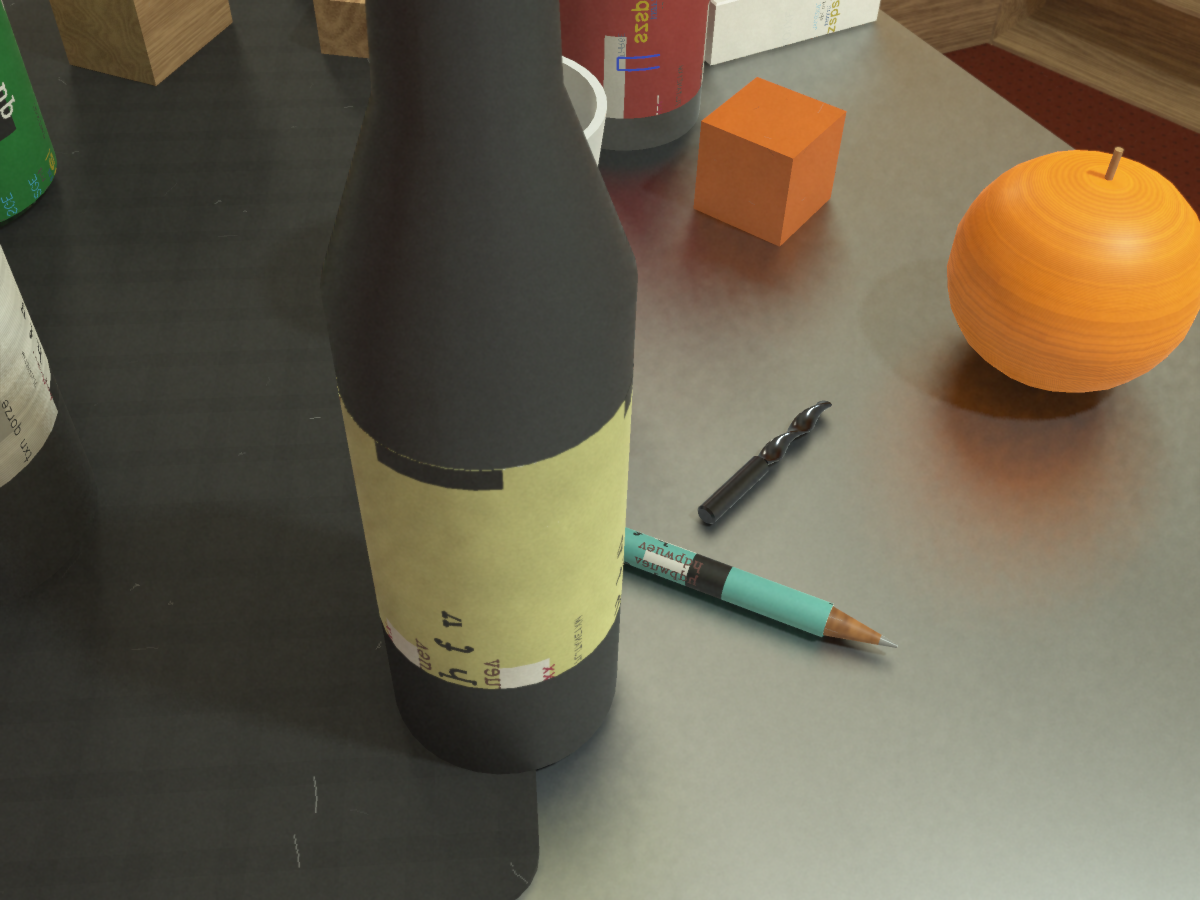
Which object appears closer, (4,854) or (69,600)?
(4,854)

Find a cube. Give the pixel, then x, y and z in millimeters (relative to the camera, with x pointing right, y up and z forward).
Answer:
[767, 160], at (60, 104, 453)

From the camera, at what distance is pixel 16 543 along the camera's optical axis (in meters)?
0.343

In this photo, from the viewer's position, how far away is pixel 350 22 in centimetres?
54.4

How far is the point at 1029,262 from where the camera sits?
37.8 centimetres

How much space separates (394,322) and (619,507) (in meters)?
0.077

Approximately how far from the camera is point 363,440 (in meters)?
0.245

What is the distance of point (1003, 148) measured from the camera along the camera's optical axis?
1.711ft

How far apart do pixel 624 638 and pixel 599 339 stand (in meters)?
0.145

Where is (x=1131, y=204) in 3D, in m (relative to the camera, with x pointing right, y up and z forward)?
(0.158, 0.073, 0.376)

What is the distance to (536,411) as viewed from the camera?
0.747 ft

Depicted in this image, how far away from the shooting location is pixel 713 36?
0.550 meters

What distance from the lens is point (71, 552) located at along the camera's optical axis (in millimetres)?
364

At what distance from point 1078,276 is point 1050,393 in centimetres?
6.1

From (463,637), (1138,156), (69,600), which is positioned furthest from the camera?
(1138,156)

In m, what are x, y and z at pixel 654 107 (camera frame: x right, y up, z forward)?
(0.022, 0.137, 0.503)

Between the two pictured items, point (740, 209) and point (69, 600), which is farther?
point (740, 209)

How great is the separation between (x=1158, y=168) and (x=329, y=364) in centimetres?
165.0
